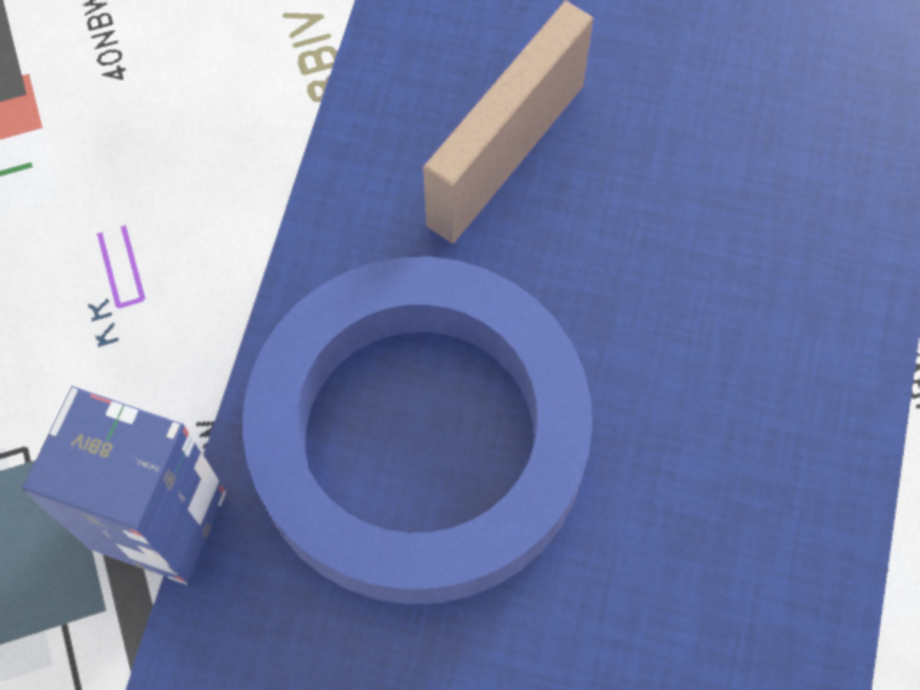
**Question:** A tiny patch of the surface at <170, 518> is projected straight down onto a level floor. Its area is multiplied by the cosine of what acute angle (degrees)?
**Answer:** 90

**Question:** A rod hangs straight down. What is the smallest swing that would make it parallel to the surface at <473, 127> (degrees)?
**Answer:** 90

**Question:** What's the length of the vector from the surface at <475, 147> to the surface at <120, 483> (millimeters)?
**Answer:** 158

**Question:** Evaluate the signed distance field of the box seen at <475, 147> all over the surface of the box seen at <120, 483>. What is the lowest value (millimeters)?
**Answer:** 116

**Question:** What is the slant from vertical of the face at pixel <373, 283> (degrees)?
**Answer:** 90

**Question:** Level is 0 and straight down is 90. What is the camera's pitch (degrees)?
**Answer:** 68

